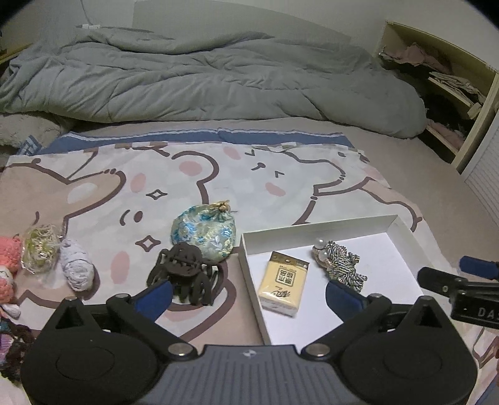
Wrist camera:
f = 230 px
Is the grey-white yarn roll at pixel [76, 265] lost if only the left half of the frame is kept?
no
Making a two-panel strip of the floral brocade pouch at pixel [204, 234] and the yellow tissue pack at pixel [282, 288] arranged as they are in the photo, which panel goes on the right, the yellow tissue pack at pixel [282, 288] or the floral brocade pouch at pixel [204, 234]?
the yellow tissue pack
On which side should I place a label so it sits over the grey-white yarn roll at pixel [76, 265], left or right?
left
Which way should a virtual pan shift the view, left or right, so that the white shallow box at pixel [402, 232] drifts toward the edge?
left
